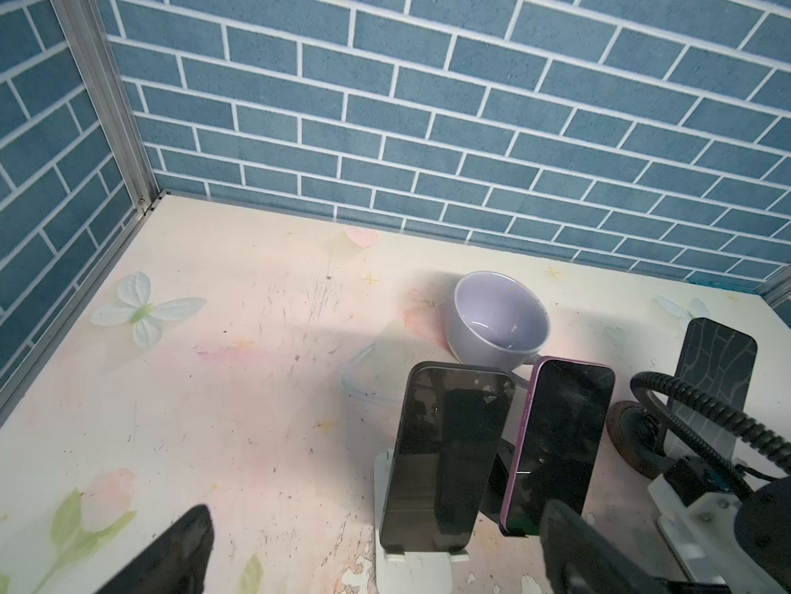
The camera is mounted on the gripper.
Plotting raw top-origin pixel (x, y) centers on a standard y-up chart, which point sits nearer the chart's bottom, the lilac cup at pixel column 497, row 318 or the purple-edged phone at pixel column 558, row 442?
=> the lilac cup
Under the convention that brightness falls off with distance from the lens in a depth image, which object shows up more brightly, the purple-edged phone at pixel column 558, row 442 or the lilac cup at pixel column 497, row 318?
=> the purple-edged phone
